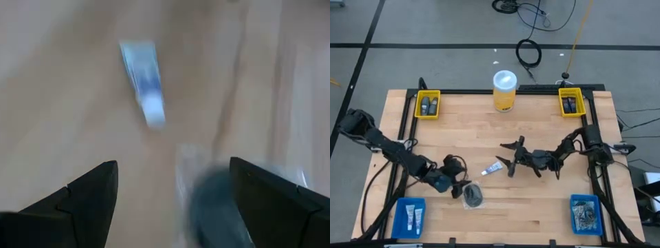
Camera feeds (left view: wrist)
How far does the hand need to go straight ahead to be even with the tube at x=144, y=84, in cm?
11.6 cm
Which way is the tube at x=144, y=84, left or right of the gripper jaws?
left
